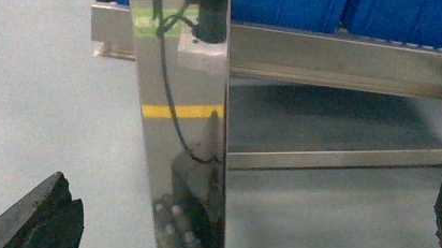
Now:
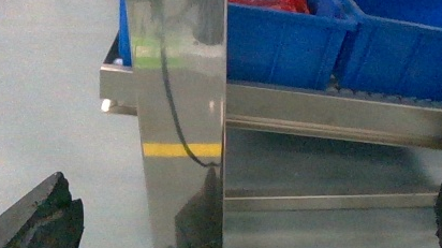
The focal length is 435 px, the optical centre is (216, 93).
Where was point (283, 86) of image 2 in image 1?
[290, 29]
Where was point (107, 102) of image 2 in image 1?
[100, 45]
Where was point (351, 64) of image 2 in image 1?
[362, 8]
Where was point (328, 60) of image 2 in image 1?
[338, 2]
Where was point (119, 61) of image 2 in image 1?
[113, 3]
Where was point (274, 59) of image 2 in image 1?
[279, 0]
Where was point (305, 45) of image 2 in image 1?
out of view
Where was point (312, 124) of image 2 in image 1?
[321, 72]
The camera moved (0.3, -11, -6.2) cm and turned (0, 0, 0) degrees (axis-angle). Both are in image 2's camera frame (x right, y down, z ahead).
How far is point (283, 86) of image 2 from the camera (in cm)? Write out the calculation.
Match in image 1: (290, 29)
Lens distortion: small
Corrected for the turn = (290, 29) rotated by (0, 0, 0) degrees = (290, 29)
Shift in y = 29 - 86 = -57 px
Pixels from centre = 29 - 93 = -64 px
Depth = (focal length · move down - pixels from centre · move ahead) / shift = (435 · (-11) - (-64) · (-6.2)) / (-57) = (-4785 - 396.8) / (-57) = -5181.8 / (-57) = 90.9 cm
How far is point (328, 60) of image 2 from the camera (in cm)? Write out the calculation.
Match in image 1: (338, 2)
Lens distortion: small
Corrected for the turn = (338, 2) rotated by (0, 0, 0) degrees = (338, 2)
Shift in y = 2 - 60 = -58 px
Pixels from centre = 2 - 93 = -91 px
Depth = (focal length · move down - pixels from centre · move ahead) / shift = (435 · (-11) - (-91) · (-6.2)) / (-58) = (-4785 - 564.2) / (-58) = -5349.2 / (-58) = 92.2 cm
